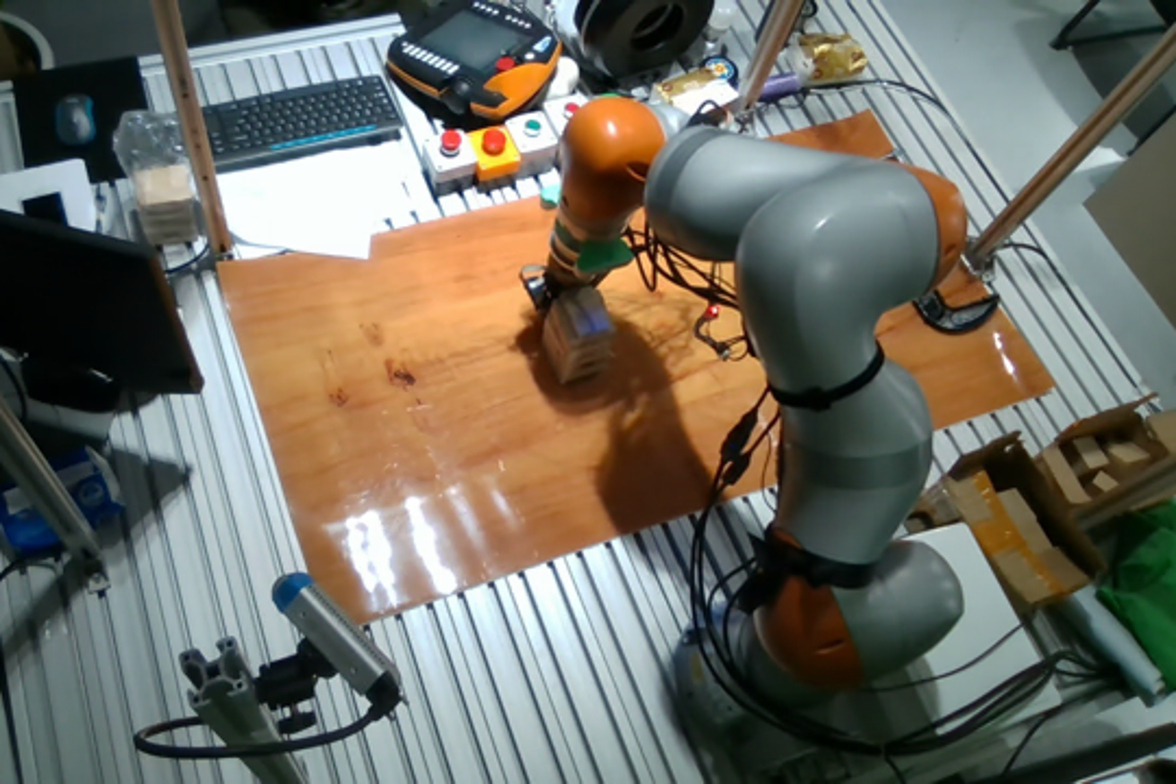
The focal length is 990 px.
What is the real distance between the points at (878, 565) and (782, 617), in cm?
10.3
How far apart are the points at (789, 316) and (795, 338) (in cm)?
2.2
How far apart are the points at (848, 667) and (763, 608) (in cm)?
9.4
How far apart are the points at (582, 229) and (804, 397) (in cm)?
46.5
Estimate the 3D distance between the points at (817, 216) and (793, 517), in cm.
30.0
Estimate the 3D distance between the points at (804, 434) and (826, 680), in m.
0.247
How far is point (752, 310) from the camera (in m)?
0.868
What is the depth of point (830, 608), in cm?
94.1
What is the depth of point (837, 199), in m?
0.835
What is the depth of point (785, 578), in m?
0.962
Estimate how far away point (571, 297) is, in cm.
151.3
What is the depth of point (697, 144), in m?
1.006
